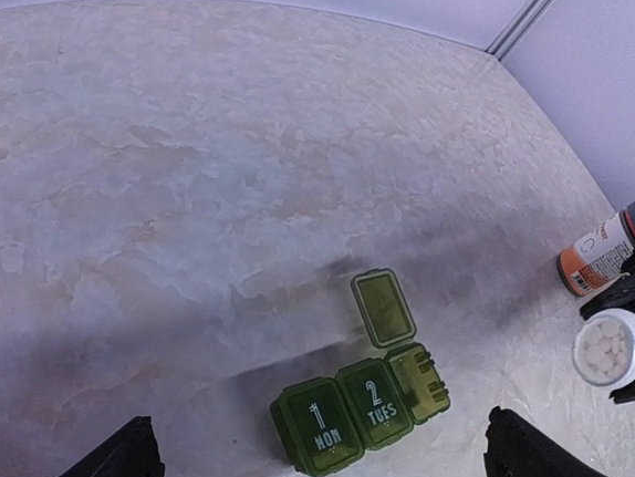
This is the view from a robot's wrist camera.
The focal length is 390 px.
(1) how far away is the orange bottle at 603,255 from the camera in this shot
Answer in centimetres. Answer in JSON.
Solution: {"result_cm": 29.2}
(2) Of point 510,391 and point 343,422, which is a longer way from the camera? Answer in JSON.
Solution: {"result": "point 510,391"}
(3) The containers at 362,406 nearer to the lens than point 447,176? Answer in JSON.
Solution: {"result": true}
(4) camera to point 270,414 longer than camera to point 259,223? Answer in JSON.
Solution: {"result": false}
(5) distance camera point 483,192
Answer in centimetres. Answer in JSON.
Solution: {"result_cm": 34.7}
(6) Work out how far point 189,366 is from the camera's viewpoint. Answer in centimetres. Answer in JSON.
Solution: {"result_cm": 16.6}
